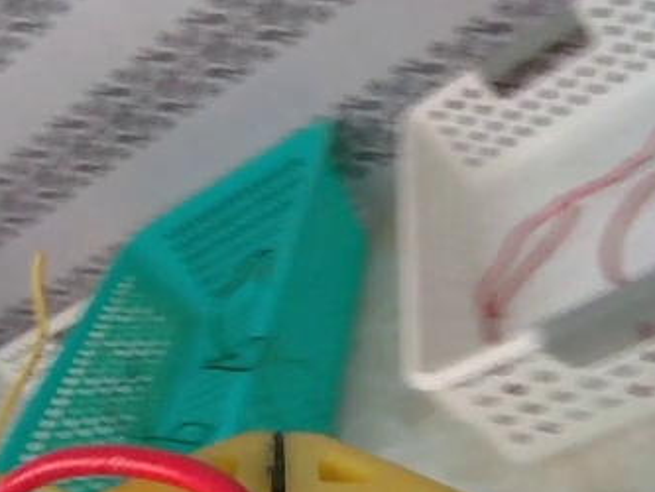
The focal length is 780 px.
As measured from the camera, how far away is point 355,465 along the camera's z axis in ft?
0.275

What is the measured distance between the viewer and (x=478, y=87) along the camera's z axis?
566mm

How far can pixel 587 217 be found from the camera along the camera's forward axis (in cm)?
49.6

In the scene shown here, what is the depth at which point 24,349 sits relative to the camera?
2.726 ft

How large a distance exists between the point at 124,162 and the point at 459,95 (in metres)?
0.323

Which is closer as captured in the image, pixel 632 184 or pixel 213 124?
pixel 632 184

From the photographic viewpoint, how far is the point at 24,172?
29.18 inches

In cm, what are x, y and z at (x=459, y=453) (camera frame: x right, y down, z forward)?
(7.0, 11.0, 42.9)

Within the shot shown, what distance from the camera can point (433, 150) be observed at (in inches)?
22.70

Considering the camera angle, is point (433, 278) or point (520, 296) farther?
point (520, 296)

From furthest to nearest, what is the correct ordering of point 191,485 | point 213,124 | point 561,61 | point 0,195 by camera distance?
point 0,195 > point 213,124 > point 561,61 > point 191,485

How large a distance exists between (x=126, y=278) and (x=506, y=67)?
1.250ft

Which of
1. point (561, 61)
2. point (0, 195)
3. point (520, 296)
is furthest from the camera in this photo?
point (0, 195)

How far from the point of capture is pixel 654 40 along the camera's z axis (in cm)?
53.4

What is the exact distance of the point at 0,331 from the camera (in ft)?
2.934

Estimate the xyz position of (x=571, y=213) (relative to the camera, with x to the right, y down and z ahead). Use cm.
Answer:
(15.7, -2.2, 50.9)

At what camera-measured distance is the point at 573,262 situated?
0.475m

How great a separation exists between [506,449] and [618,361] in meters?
0.078

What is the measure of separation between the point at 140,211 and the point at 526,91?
1.260 feet

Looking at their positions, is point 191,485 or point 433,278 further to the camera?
point 433,278

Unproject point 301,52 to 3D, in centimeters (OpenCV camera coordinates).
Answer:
(-2.1, -15.7, 61.8)

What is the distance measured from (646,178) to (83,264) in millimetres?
557

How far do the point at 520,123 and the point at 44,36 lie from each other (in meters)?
0.404
